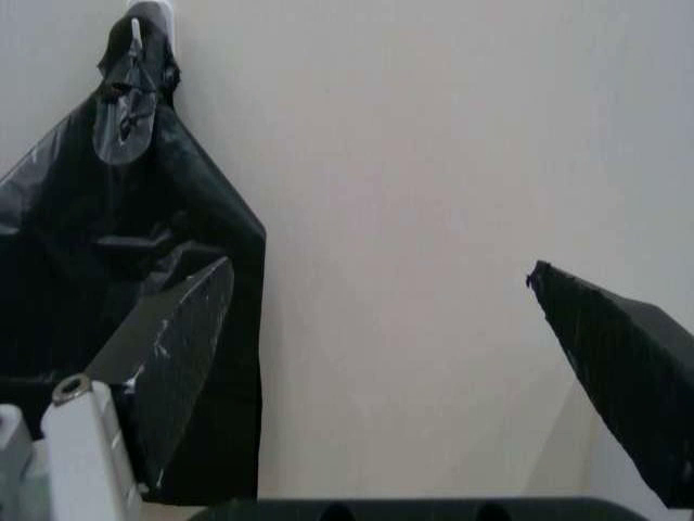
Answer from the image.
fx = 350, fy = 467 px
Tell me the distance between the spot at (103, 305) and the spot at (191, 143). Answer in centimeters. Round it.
roughly 16 cm
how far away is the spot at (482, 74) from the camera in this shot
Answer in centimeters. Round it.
Around 42 cm.
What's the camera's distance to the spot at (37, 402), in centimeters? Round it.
I'd say 37 cm.
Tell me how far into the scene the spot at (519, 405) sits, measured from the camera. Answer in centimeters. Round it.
It's about 48 cm away.
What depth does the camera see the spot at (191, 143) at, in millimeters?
Somewhere near 371 mm.
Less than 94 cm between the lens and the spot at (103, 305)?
yep
